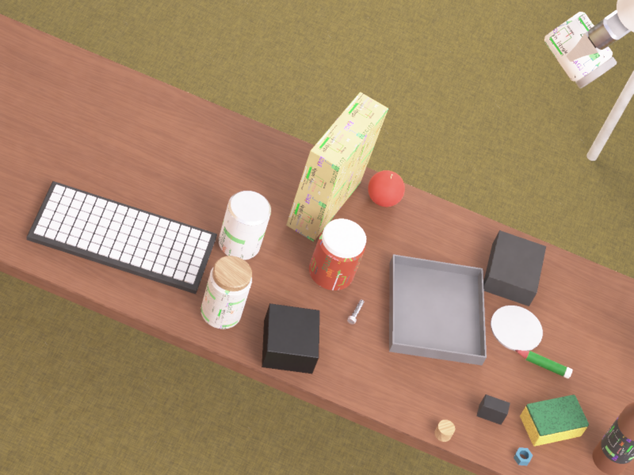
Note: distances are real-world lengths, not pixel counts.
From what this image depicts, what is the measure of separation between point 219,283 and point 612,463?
0.71m

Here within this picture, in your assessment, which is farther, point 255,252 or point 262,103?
point 262,103

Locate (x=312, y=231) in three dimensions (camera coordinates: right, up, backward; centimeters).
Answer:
(-0.8, 1.1, -260.9)

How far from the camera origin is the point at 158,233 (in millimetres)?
2545

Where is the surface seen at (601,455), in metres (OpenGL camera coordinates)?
(0.472, -0.363, -2.450)

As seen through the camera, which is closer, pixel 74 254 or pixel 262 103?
pixel 74 254

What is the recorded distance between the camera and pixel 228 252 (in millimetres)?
2555

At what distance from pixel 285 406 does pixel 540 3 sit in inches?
63.04

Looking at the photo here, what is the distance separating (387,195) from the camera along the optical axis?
2.67m

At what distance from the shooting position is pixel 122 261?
8.193 ft

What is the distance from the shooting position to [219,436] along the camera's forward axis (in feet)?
10.41

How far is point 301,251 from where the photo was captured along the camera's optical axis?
260.9 centimetres

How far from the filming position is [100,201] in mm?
2559

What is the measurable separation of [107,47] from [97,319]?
83.2cm

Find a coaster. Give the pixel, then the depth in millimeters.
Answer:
(516, 328), 2604 millimeters

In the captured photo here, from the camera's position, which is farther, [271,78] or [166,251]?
[271,78]

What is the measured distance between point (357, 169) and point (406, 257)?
180 mm

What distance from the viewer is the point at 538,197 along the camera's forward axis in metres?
3.79

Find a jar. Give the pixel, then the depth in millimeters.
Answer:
(338, 254), 2490 millimeters
